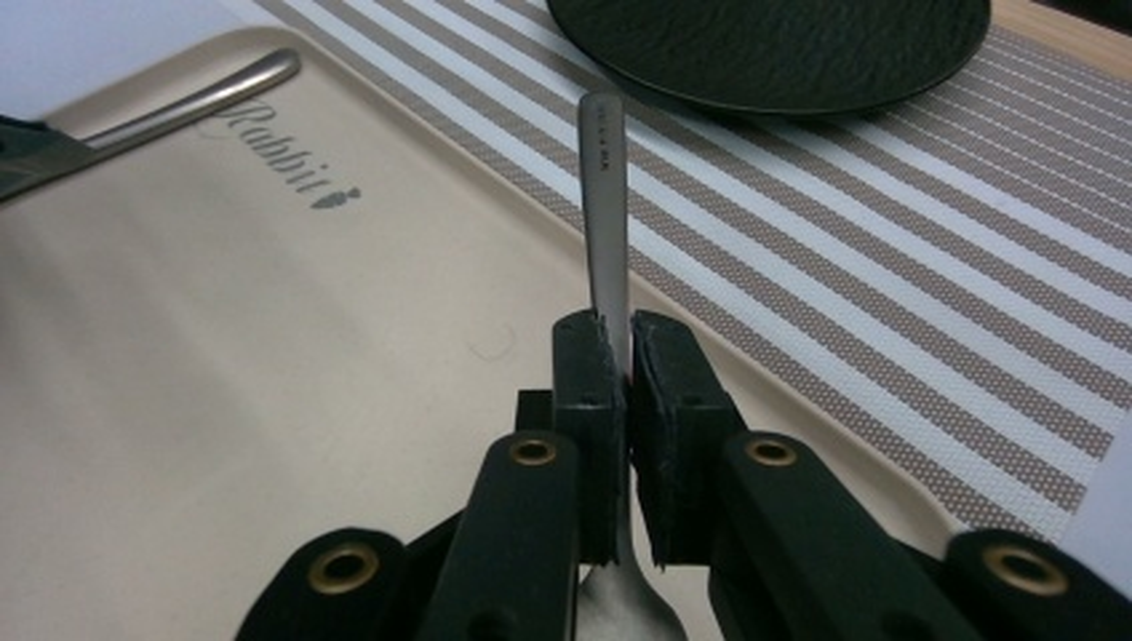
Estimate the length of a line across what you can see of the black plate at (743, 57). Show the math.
Actual size: about 15.5 cm
Edges: (596, 58), (967, 58)
Apparent size = 967 - 596 = 371 px
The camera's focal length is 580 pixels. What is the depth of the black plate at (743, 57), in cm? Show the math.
Depth = focal length * actual size / apparent size = 580 * 15.5 / 371 = 24.2 cm
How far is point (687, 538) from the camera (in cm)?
7.2
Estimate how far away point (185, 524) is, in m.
0.169
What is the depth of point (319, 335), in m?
0.202
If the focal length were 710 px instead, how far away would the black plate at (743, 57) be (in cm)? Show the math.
Depth = focal length * actual size / apparent size = 710 * 15.5 / 371 = 29.7 cm
